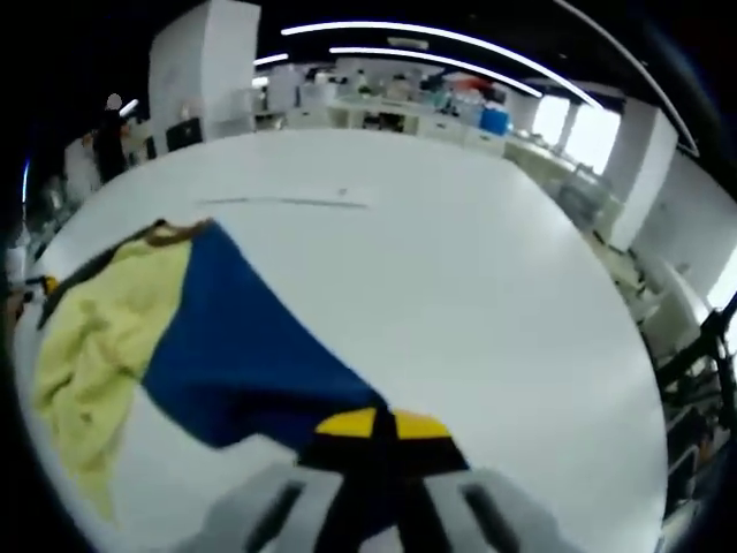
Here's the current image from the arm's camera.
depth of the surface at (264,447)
around 0.116 m
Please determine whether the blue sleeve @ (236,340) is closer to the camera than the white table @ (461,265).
yes
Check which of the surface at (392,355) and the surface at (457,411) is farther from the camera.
the surface at (392,355)
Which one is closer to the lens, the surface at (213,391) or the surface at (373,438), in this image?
the surface at (373,438)
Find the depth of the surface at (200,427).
around 0.111 m
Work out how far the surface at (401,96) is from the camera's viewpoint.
around 3.832 m
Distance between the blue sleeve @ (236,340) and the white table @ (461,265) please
around 0.222 m
